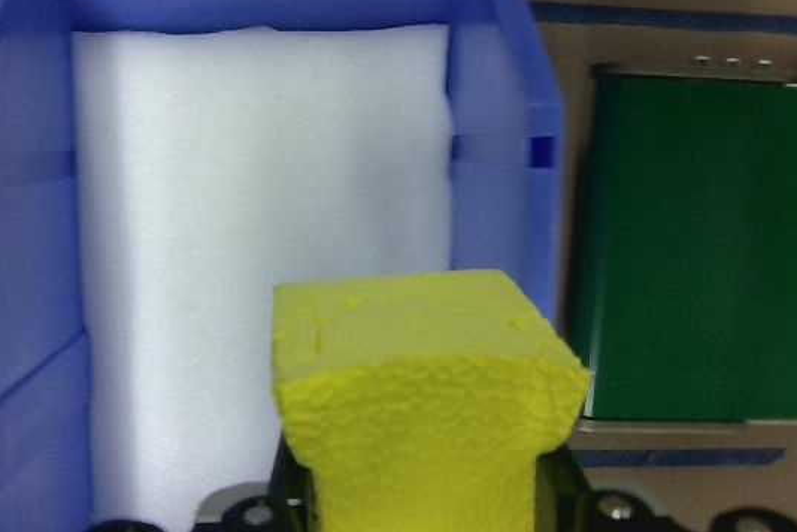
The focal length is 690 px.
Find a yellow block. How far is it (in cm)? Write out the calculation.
Location: (424, 386)
Opposite edges: (282, 413), (576, 413)
Size in pixels = 576 - 282 = 294 px
True size ≈ 5.7 cm
Distance = focal length * true size / size in pixels = 690 * 5.7 / 294 = 13.4 cm
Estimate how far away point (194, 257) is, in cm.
29.2
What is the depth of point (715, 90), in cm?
30.3
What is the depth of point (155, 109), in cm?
28.6
